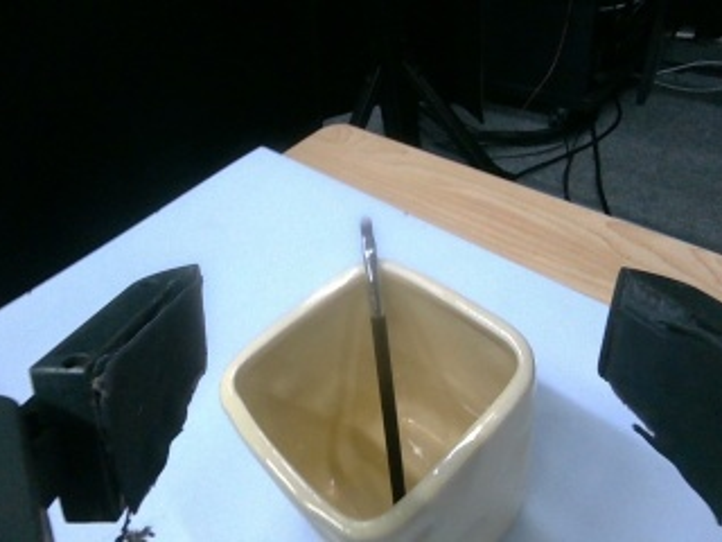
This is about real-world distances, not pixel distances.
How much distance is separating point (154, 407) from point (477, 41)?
1514mm

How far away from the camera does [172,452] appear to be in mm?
273

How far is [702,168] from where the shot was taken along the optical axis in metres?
1.306

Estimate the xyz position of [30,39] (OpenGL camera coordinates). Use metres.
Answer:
(-0.371, 0.260, -0.540)

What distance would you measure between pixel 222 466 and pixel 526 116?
1584mm

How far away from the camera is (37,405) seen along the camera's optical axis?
0.062m

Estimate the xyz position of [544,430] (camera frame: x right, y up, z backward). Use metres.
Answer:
(0.092, -0.079, -0.245)

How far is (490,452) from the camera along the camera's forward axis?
14.2 centimetres

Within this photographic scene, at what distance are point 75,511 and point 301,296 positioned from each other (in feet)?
0.902

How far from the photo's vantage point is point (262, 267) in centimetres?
37.0

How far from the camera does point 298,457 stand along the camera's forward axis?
0.695 ft

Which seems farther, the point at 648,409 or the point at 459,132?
the point at 459,132

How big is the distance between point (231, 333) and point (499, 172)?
121.2 centimetres

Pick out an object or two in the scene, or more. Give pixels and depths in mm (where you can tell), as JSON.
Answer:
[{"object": "stick", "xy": [380, 362]}, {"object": "cup", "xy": [445, 459], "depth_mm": 132}]

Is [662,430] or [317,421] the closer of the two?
[662,430]

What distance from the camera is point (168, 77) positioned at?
68.3 cm

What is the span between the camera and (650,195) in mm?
1273

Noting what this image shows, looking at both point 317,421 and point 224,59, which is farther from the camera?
point 224,59
